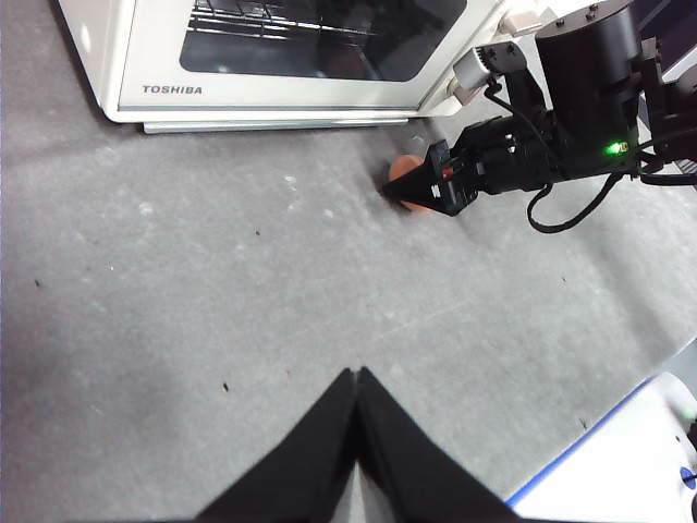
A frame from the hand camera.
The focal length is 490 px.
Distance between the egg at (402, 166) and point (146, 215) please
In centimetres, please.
23.1 centimetres
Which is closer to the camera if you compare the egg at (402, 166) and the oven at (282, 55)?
the oven
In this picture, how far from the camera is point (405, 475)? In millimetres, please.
73 millimetres
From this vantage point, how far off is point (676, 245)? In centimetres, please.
73.3 centimetres
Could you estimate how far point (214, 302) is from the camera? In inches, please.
13.2 inches
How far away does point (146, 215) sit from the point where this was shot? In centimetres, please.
34.4 centimetres
